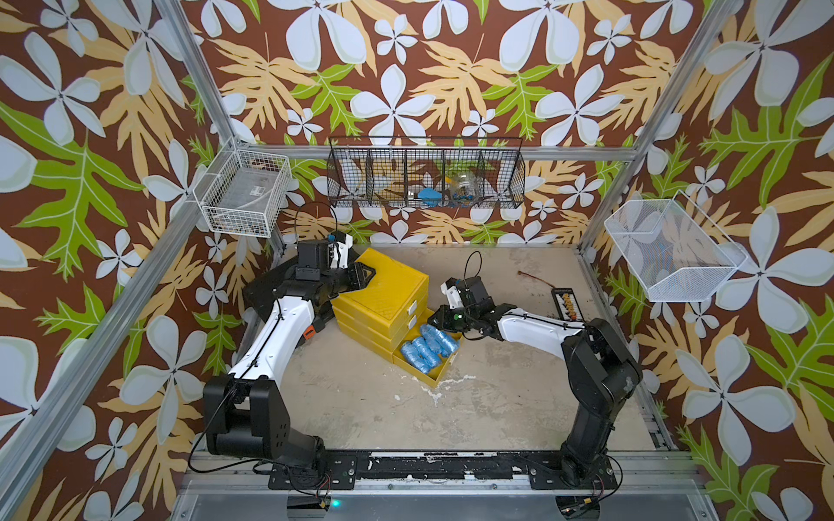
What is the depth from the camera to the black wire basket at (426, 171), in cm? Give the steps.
Actual size ~ 21.6 cm
Edges: (426, 135), (426, 207)
Apparent size = 207 - 135 = 72 px
Focal length ~ 320 px
Depth = focal length * actual size / apparent size = 320 * 21.6 / 72 = 96.0 cm
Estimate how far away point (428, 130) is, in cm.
91.3
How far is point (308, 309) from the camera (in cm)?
57.6
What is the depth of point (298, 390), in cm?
89.9
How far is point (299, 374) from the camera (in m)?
0.909
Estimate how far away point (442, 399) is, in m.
0.872
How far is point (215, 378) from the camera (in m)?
0.437
